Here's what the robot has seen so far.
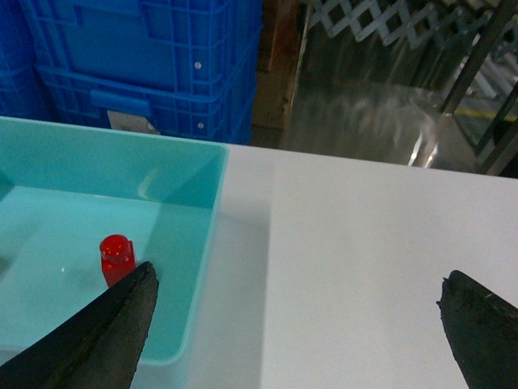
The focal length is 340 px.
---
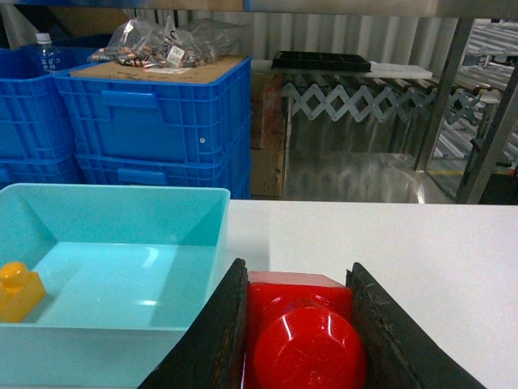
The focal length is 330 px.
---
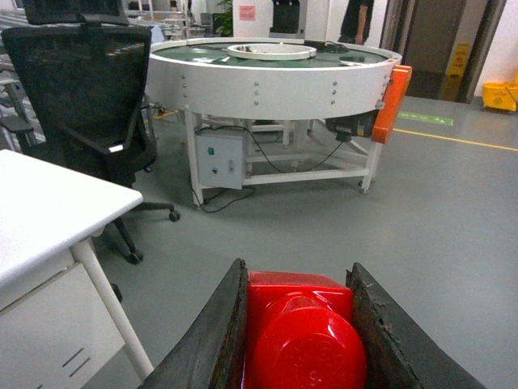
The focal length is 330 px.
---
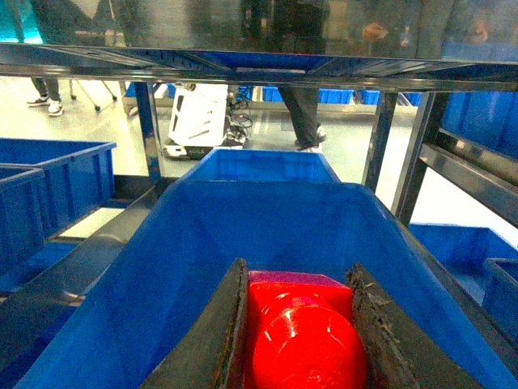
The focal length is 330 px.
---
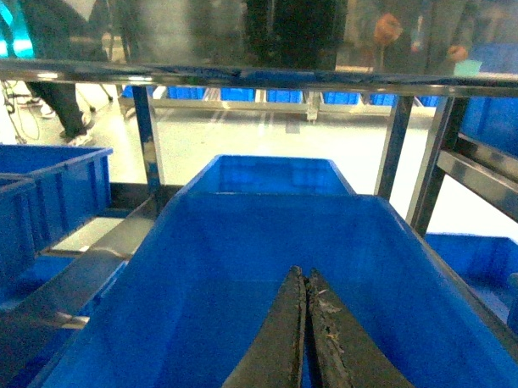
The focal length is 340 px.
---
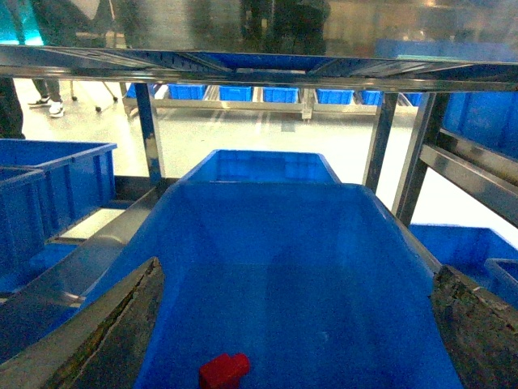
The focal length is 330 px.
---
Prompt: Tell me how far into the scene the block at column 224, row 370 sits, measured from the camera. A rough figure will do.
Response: about 38 cm

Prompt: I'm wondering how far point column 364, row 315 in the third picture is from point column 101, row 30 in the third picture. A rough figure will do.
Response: about 135 cm

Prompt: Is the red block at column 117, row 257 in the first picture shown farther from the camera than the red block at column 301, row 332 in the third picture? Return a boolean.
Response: true

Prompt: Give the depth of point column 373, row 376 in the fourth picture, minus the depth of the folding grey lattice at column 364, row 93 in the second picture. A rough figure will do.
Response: -138 cm

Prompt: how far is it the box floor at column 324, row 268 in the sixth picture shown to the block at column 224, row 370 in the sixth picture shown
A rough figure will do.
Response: about 28 cm

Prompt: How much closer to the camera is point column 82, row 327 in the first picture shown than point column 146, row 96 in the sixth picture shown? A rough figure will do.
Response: 81 cm

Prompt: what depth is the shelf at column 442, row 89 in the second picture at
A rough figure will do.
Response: about 119 cm

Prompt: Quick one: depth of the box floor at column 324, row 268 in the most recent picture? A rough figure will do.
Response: about 60 cm

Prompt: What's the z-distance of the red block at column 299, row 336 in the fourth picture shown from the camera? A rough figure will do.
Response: about 7 cm

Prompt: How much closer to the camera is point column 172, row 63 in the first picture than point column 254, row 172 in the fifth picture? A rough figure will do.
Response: 43 cm

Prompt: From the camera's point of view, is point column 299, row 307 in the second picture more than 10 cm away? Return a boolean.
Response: false

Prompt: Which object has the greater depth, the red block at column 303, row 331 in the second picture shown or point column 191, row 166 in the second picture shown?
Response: point column 191, row 166 in the second picture shown

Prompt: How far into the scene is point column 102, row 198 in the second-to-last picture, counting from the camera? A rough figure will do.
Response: about 97 cm

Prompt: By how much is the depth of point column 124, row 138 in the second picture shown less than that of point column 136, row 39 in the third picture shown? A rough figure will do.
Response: 62 cm

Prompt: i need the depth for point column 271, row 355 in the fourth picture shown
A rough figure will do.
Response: about 7 cm

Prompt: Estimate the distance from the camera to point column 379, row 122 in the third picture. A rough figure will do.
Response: about 185 cm

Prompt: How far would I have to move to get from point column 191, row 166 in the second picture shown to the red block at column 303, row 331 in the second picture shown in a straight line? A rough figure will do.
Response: about 61 cm

